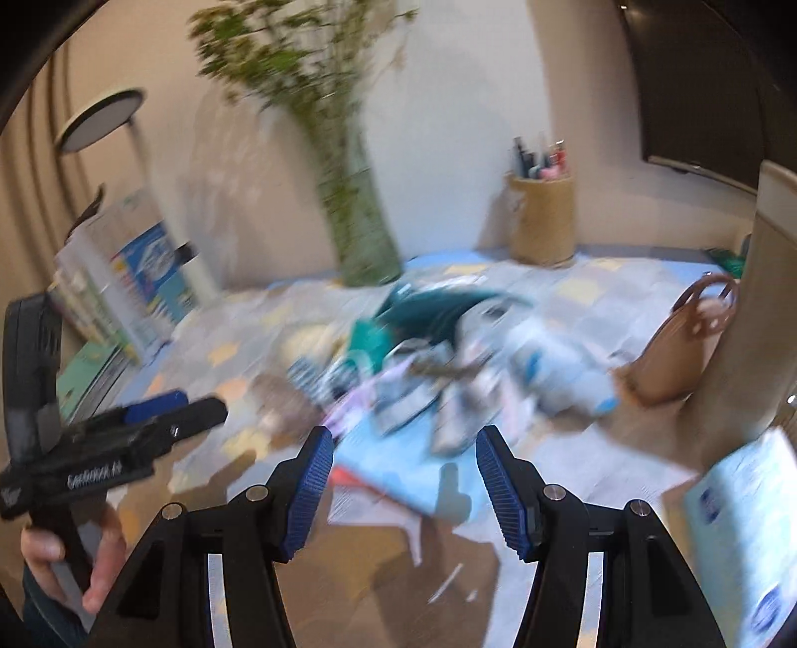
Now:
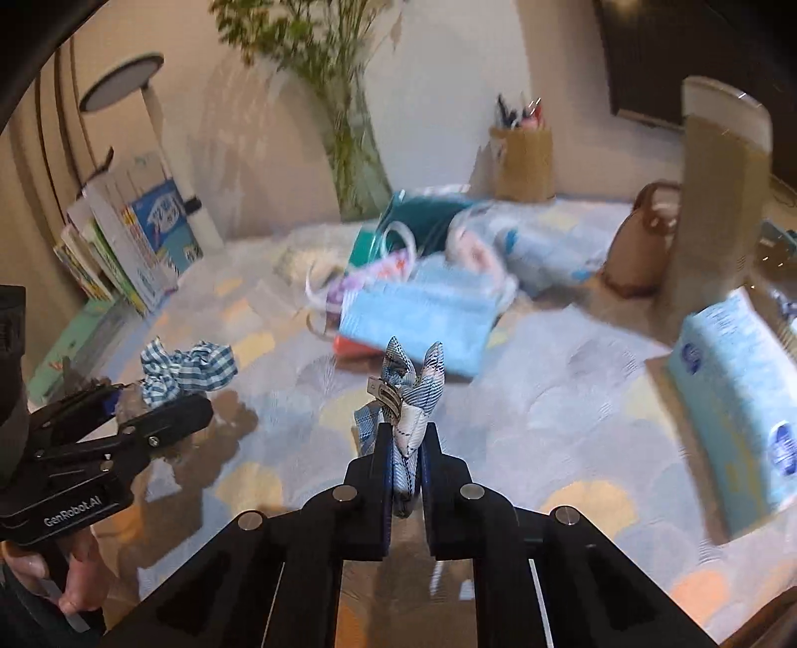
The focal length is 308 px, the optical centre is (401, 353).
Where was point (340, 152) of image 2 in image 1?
[338, 203]
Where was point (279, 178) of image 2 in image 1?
[275, 225]
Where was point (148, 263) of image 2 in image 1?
[141, 314]
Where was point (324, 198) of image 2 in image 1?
[323, 249]
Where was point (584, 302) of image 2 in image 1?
[606, 422]
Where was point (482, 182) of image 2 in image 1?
[495, 233]
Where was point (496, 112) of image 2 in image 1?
[513, 157]
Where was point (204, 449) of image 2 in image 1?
hidden
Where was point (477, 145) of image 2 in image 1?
[490, 192]
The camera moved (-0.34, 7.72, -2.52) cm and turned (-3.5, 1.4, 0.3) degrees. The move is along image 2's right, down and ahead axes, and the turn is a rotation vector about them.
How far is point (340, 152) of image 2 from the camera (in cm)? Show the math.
Match in image 1: (338, 203)
Lens distortion: too large to triangulate
Depth by eye ≈ 37.3 cm
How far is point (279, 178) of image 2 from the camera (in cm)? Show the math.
Match in image 1: (275, 225)
Lens distortion: too large to triangulate
Depth by eye ≈ 46.0 cm
